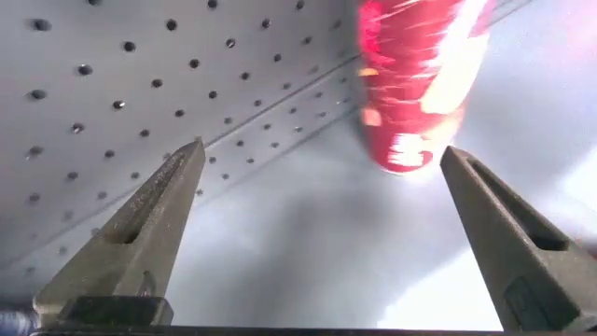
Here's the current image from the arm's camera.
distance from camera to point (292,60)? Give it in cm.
The camera is 21.9 centimetres from point (292,60).
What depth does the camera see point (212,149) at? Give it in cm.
The depth is 23.3 centimetres.
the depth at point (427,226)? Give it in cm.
It's 22.0 centimetres away.
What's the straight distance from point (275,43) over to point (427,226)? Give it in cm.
About 16.7 centimetres.
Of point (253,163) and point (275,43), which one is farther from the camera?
Looks like point (253,163).
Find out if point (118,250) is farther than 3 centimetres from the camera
yes
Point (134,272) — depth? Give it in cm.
The camera is 7.4 centimetres from point (134,272).
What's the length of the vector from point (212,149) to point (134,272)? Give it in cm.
Somewhere around 16.6 centimetres.
